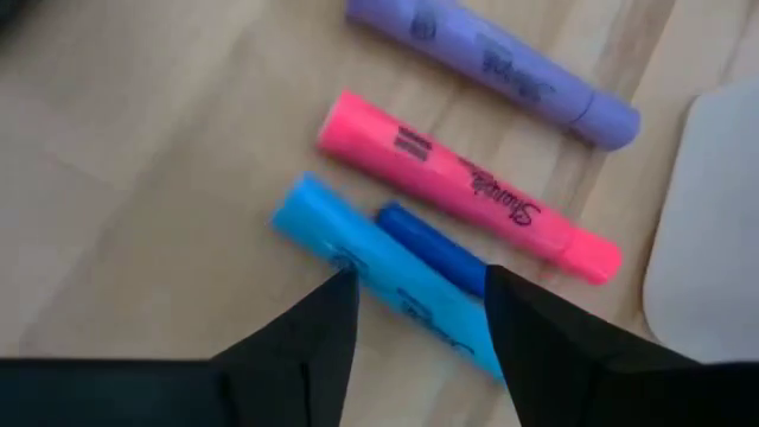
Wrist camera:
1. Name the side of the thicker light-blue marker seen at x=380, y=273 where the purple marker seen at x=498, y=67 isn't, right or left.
left
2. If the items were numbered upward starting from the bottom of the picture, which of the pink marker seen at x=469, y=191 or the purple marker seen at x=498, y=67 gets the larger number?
the purple marker
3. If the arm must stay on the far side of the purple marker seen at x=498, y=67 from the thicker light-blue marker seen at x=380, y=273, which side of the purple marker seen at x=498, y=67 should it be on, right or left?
right
